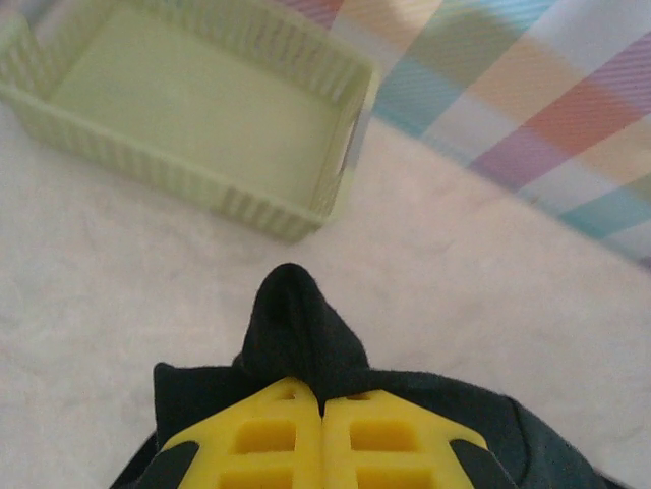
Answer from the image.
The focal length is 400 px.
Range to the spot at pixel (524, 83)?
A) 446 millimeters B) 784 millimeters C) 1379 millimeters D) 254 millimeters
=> A) 446 millimeters
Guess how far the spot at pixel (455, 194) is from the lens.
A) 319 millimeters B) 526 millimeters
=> B) 526 millimeters
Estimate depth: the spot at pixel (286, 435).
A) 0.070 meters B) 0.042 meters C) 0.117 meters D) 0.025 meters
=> A) 0.070 meters
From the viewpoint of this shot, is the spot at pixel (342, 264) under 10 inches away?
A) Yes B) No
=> B) No
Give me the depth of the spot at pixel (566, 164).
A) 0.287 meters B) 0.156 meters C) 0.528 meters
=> C) 0.528 meters
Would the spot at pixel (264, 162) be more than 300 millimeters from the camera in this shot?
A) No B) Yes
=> B) Yes
